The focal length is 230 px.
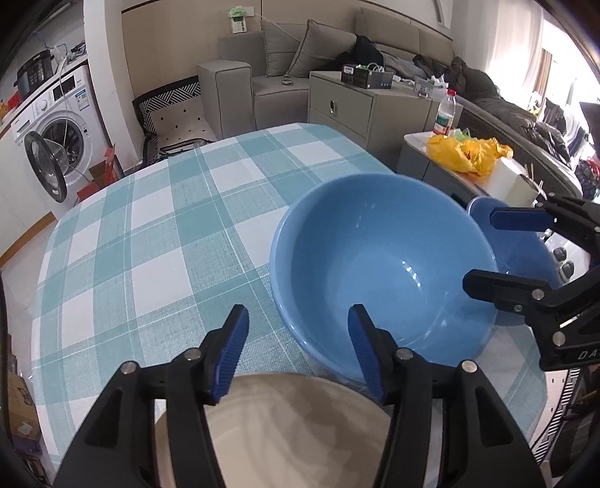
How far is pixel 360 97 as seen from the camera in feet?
2.17

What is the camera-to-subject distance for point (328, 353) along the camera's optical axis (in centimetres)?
12.1

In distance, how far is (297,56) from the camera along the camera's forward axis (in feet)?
3.60

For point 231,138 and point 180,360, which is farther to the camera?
point 231,138

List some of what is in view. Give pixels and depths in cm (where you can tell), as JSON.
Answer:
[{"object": "blown-out window", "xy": [562, 55]}, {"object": "beige plate", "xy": [293, 424], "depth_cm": 13.9}]

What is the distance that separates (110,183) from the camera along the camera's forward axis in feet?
2.90

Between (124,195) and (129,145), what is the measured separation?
105.8 cm

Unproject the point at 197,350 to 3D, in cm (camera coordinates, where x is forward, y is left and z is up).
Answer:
(7.5, 3.8, -3.8)

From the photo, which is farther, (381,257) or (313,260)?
(381,257)

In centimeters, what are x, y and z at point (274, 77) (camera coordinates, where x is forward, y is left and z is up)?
(124.0, 16.4, 116.9)

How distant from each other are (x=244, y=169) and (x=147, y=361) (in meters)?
0.31

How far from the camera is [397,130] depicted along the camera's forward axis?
29.66 inches

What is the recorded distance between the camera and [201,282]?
0.765 feet

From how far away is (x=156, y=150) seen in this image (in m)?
1.28

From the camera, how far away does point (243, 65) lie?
82.8 centimetres

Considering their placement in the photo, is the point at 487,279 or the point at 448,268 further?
the point at 448,268

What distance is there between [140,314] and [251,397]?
0.522ft

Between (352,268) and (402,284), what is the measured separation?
0.167 feet
